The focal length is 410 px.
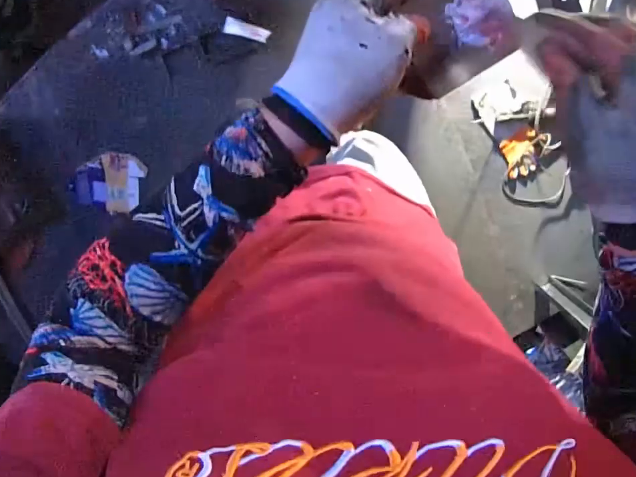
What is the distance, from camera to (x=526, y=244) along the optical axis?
159.0 cm

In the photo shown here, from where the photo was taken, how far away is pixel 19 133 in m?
1.241

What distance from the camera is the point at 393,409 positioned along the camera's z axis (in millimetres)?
191

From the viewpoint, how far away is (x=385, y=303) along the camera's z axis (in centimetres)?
26.3

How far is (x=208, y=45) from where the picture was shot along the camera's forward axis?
1.203 m

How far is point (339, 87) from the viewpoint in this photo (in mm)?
240

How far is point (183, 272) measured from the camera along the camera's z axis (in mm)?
275

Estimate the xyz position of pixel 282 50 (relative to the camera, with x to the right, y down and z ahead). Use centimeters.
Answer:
(-13.5, -64.1, 130.1)

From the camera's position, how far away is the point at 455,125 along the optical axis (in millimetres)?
1349

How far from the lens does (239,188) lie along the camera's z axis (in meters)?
0.276
